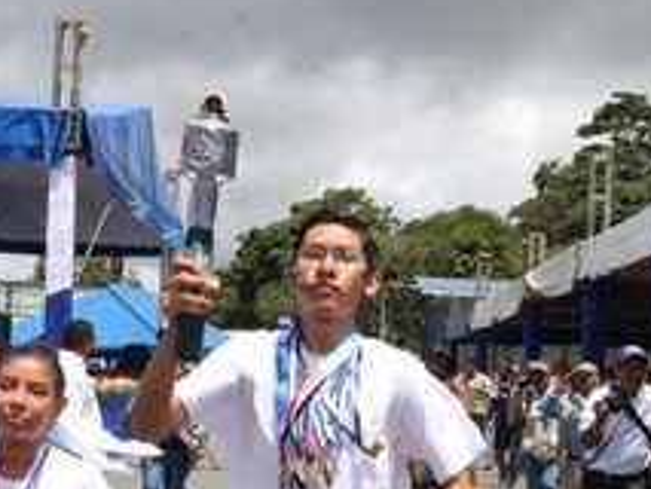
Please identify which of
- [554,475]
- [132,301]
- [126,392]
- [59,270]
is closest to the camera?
[59,270]

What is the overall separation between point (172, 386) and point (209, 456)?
72.9ft

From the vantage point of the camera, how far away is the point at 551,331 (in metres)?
37.5

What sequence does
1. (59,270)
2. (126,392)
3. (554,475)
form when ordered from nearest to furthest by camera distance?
1. (59,270)
2. (554,475)
3. (126,392)

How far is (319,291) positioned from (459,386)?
18.7m

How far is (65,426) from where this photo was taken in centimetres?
505

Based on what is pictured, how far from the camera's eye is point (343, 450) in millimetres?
3644

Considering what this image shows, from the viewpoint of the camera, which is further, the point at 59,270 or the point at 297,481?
the point at 59,270

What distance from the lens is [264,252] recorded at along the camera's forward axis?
258 ft

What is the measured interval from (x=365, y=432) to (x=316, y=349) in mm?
262

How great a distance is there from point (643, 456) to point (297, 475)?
21.0 ft

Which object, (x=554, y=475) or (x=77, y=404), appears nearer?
(x=77, y=404)

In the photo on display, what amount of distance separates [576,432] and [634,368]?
12.1ft

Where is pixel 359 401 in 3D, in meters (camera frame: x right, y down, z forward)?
(0.08, 0.39, 3.70)

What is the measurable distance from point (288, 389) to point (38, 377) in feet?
2.69

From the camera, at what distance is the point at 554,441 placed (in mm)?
14401

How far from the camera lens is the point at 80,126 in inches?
367

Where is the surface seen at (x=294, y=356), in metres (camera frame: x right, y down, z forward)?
(-0.08, 0.28, 3.79)

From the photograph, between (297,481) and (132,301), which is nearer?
(297,481)

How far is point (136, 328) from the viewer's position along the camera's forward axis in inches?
1179

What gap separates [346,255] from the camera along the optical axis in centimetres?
375

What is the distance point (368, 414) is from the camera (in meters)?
3.69

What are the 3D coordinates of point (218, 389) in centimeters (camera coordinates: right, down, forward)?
(-27, 36, 375)
